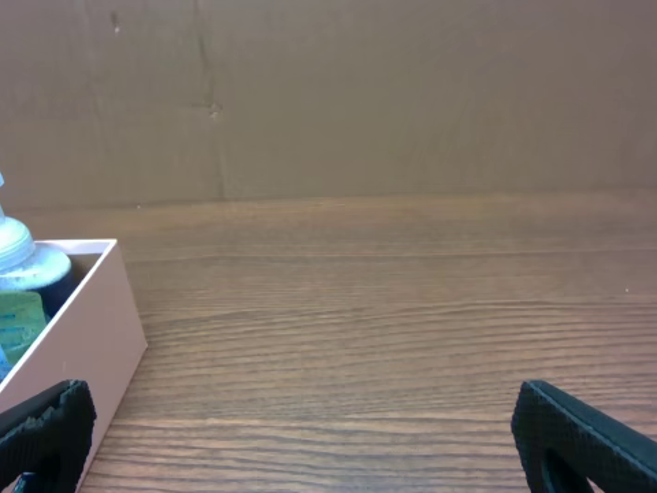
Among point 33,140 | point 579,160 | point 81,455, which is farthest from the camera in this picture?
point 579,160

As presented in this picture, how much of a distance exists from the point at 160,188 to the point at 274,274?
0.836 ft

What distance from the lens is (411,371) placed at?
13.49 inches

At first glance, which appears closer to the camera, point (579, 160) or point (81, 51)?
point (81, 51)

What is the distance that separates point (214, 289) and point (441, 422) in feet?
0.801

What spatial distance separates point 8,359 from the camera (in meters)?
0.301

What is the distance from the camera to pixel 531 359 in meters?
0.354

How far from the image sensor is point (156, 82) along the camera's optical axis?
0.534 m

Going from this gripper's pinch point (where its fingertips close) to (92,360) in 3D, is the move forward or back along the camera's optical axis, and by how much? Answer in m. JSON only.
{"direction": "forward", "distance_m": 0.181}

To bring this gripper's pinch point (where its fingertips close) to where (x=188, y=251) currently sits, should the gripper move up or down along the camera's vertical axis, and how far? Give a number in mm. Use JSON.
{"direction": "up", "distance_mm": 29}

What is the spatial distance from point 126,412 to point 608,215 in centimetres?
57.4

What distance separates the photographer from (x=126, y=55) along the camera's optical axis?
0.516 metres

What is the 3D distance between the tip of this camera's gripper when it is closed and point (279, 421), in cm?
22.7

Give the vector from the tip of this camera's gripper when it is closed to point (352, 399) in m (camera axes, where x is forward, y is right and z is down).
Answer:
(0.225, 0.024, 0.075)

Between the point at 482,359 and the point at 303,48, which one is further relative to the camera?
the point at 303,48

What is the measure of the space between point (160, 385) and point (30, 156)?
17.06 inches

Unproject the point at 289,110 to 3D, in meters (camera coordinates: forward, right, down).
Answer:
(0.561, -0.050, -0.173)

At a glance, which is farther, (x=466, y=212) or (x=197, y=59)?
(x=466, y=212)

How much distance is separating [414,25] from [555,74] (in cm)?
18.6

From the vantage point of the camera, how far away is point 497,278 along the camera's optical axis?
1.478 feet

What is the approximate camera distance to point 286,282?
0.446 m

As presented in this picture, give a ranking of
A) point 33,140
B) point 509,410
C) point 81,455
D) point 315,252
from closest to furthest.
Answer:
point 81,455 → point 509,410 → point 315,252 → point 33,140

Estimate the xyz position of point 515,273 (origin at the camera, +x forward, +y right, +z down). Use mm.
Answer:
(457, 186, 27)

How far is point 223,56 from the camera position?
0.524 m

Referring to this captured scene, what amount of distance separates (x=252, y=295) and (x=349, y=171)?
254 mm

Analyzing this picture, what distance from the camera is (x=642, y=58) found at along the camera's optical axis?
55.2 centimetres

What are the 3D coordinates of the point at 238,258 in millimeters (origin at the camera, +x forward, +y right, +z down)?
(490, -100, 13)
